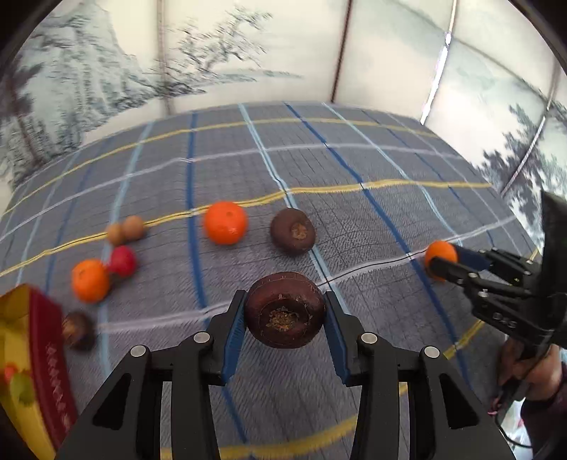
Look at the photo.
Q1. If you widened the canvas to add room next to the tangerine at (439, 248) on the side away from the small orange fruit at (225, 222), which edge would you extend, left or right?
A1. right

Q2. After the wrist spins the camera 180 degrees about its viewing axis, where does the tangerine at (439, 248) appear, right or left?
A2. left

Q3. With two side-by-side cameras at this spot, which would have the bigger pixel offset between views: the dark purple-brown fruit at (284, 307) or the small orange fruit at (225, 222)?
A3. the dark purple-brown fruit

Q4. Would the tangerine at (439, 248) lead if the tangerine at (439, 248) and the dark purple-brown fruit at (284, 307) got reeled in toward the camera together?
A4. no

